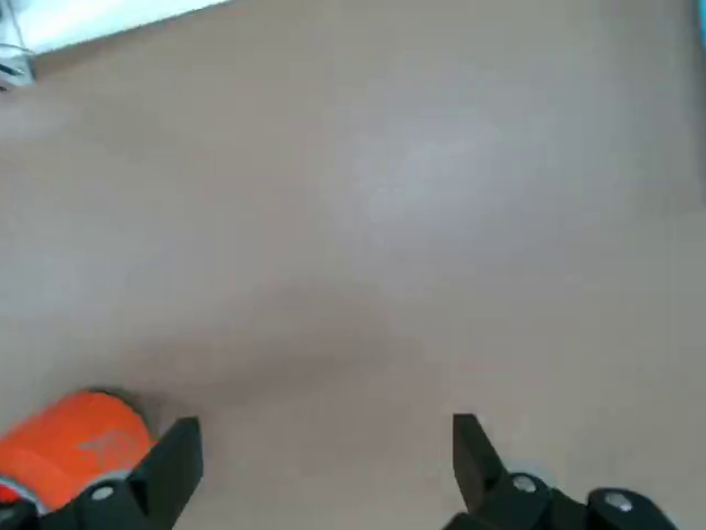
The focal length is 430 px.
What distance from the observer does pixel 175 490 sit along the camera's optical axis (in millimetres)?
119

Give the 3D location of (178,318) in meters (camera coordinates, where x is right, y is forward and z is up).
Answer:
(-0.265, 0.640, -0.078)

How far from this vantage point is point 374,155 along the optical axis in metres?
0.613

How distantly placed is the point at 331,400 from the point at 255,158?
37.7 cm

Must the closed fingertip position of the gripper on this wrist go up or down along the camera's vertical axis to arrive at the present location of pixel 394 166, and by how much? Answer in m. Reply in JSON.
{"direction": "up", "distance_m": 0.199}

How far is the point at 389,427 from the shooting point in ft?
2.153

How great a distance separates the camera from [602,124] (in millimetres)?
606

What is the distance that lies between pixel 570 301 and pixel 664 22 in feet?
1.339

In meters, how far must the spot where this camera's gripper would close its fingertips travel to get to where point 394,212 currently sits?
0.489

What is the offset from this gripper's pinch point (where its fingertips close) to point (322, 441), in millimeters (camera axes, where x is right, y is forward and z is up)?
(-41, 504, -215)

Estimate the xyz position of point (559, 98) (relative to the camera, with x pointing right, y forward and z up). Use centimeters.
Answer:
(29.2, 60.3, 23.9)

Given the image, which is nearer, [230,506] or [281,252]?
[281,252]

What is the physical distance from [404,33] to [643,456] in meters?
0.731

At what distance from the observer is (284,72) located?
1.972ft

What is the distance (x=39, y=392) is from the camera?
2.143 ft

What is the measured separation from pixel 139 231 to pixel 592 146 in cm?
67.0

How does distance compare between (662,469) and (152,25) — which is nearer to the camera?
(152,25)

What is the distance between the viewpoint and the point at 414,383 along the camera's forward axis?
2.128 ft

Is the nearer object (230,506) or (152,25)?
(152,25)

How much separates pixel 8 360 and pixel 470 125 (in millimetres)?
777

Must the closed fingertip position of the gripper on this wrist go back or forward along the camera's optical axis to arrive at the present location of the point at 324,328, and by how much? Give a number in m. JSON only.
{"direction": "forward", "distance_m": 0.485}

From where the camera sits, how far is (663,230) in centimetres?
62.1

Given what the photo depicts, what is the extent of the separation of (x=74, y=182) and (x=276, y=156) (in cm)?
29.9

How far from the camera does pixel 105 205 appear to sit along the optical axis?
2.041 ft

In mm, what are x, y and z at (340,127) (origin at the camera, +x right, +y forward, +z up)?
(-20, 609, 199)
